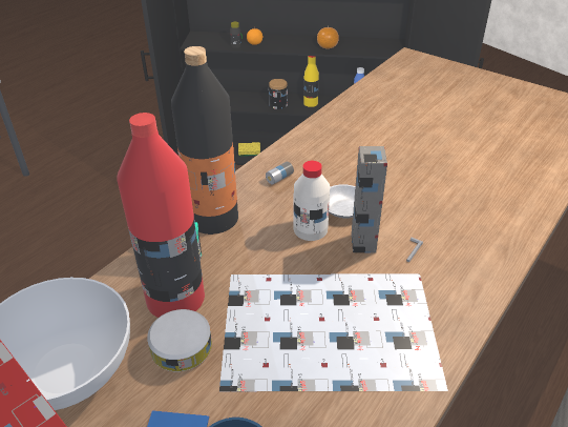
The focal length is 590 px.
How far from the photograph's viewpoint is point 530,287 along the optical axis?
2.05 meters

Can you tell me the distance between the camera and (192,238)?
79.7cm

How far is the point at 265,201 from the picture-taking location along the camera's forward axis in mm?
1069

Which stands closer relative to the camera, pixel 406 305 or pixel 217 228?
pixel 406 305

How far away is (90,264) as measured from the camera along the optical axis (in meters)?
2.15

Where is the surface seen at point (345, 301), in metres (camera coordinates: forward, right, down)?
(0.884, 0.093, 0.131)

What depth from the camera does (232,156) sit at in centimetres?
94.0

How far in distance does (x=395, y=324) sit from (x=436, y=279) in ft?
0.39

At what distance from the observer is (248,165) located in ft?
3.79

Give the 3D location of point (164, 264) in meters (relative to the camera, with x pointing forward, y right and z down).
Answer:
(0.786, -0.160, 0.068)

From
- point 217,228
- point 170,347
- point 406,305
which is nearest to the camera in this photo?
point 170,347

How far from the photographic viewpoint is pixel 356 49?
2274 millimetres

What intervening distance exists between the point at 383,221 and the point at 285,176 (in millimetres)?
208

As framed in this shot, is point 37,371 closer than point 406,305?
Yes

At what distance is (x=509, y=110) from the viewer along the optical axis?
130.5 cm

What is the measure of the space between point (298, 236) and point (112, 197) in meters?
1.64

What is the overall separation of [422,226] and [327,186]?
19.6 centimetres
